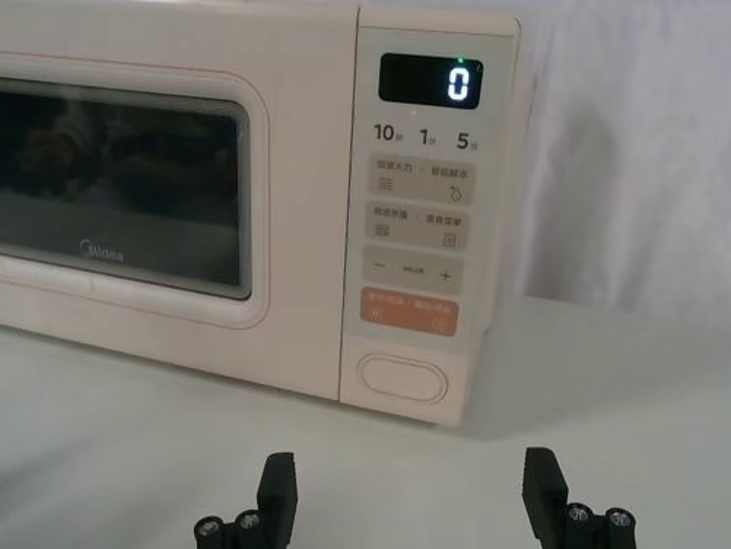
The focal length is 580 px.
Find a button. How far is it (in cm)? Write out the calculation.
Location: (394, 375)
Endpoints: (359, 369), (447, 386)
Size in the image = √((447 - 359)² + (386 - 369)²) = 90 px
True size ≈ 5.6 cm
Depth = focal length × true size / size in the image = 580 × 5.6 / 90 = 36.1 cm
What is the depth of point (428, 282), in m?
0.332
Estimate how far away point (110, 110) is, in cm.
35.0
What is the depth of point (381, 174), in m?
0.317
